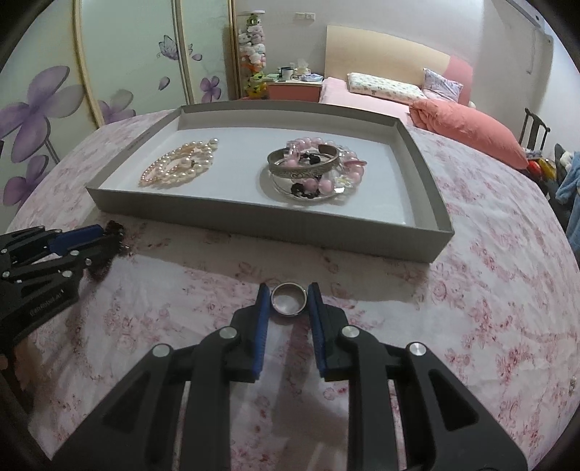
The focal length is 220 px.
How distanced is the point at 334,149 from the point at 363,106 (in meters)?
1.31

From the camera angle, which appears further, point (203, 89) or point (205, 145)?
point (203, 89)

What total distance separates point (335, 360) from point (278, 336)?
0.174 ft

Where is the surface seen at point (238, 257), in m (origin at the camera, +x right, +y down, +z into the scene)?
(-0.034, 0.014, 0.148)

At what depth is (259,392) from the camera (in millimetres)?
95

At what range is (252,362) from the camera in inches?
2.63

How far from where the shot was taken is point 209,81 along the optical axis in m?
1.42

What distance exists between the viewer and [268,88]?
1.65m

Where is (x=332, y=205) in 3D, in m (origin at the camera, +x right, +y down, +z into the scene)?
(0.035, -0.025, 0.178)

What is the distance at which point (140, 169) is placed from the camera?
0.23m

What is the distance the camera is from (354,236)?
0.439ft

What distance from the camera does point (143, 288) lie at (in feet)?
0.43

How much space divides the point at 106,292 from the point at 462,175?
1.336 ft

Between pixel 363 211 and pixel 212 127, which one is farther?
pixel 212 127

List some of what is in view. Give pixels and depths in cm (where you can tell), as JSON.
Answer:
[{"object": "silver ring", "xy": [289, 299]}, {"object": "pearl necklace", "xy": [181, 165]}, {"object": "grey tray", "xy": [254, 221], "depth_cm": 14.1}, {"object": "flowered wardrobe", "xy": [54, 91]}]

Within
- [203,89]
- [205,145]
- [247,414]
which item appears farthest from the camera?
[203,89]

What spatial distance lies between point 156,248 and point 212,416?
14.4 cm

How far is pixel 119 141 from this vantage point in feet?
1.00
